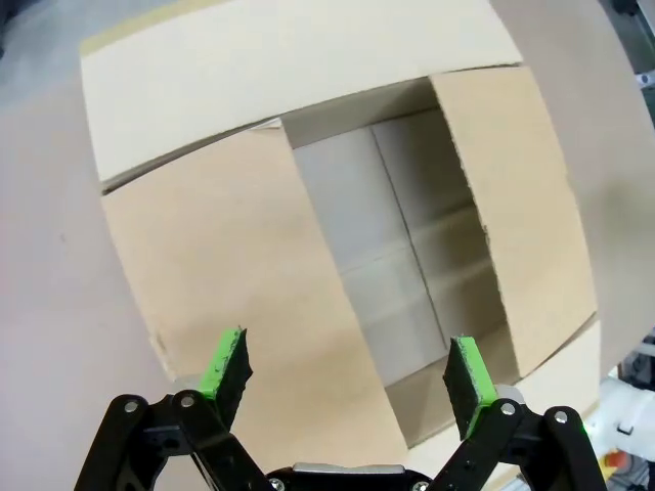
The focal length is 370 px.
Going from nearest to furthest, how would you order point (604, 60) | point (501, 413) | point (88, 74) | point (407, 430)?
point (501, 413), point (88, 74), point (407, 430), point (604, 60)

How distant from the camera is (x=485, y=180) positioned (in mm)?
257

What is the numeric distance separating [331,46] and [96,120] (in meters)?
0.169

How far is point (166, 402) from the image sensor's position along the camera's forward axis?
3.81 inches

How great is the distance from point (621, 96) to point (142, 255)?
0.706m

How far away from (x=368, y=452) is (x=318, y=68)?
276mm

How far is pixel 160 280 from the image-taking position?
215mm

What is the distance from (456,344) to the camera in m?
0.131

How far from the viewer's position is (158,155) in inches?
8.41

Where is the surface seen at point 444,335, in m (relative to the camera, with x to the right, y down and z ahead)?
(0.121, 0.087, 0.364)

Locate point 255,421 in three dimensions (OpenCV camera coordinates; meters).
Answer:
(-0.048, 0.115, 0.228)

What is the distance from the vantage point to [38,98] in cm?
28.4

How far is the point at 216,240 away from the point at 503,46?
280mm

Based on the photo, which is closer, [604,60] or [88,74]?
[88,74]

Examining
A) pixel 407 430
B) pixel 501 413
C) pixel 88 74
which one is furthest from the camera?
pixel 407 430

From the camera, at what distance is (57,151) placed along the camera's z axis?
292mm

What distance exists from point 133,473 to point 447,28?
1.081ft

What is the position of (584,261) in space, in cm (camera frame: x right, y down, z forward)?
(23.7, 1.0, 28.4)

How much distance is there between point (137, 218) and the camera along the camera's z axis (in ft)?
0.694

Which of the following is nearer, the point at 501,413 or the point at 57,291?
the point at 501,413

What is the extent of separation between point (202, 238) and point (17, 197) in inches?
9.90

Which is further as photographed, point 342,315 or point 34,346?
point 34,346

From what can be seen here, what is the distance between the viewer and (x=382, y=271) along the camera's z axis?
350mm
